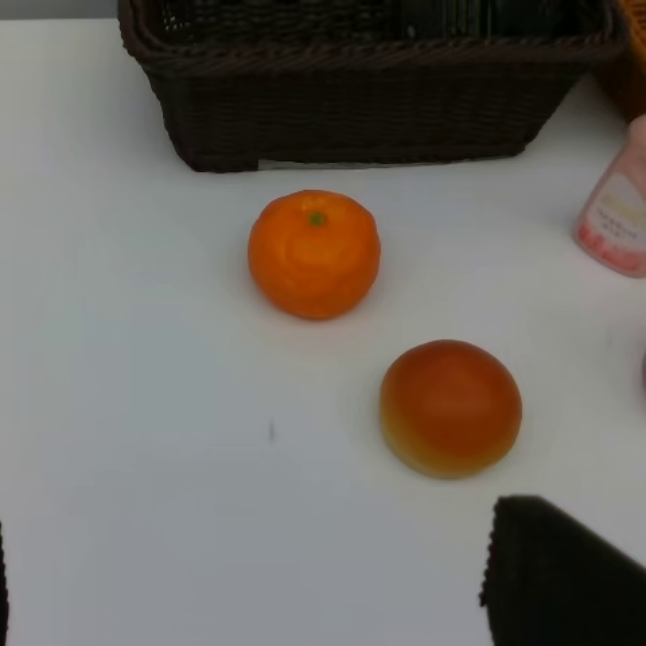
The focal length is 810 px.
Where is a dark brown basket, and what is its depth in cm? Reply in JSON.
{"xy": [306, 81], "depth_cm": 44.2}
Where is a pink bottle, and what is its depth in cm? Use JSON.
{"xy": [611, 225], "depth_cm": 44.0}
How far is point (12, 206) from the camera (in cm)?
48.1
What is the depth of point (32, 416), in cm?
39.6
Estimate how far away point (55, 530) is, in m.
0.362
